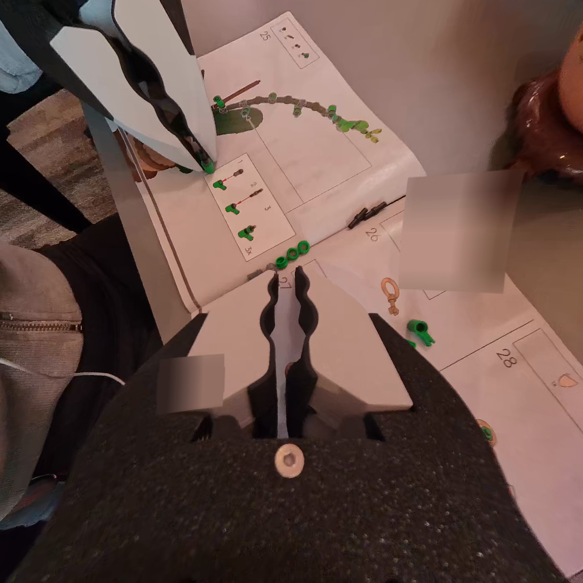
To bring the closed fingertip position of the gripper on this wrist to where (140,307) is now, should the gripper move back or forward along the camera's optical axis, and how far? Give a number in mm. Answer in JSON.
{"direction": "forward", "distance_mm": 165}

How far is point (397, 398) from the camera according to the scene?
0.065 meters

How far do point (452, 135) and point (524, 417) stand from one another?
17.4cm

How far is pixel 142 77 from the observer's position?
0.167 metres

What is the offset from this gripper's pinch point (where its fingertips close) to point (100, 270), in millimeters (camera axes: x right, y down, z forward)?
(-236, -16, 161)

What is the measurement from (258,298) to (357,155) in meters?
0.133

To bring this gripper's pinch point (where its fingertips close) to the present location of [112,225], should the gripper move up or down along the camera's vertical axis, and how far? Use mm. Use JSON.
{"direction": "up", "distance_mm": 81}

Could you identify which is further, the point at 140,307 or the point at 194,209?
the point at 140,307

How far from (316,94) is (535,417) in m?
0.246

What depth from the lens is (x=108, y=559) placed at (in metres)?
0.038

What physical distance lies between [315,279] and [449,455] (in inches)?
3.08

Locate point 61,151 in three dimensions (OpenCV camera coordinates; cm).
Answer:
(-109.8, -66.7, 116.7)

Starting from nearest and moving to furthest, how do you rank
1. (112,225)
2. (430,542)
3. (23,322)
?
(430,542) → (23,322) → (112,225)

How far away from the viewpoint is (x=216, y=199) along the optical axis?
175mm

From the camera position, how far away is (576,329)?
5.12 inches

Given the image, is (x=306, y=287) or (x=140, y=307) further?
(x=140, y=307)

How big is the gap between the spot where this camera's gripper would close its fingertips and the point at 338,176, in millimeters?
80

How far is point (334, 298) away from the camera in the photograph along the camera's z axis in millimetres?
103

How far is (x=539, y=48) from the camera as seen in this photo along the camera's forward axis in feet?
0.563

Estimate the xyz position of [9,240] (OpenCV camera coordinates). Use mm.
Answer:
(-1241, -226, 1076)

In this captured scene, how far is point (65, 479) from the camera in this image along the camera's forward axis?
23.0 centimetres

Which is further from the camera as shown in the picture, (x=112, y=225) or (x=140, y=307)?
(x=112, y=225)

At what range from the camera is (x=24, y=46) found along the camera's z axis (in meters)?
0.132

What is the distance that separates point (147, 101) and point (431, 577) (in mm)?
225

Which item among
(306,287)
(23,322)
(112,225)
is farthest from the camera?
(112,225)

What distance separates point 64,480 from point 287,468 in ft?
1.016

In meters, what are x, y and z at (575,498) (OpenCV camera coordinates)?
(0.132, 0.096, 0.114)
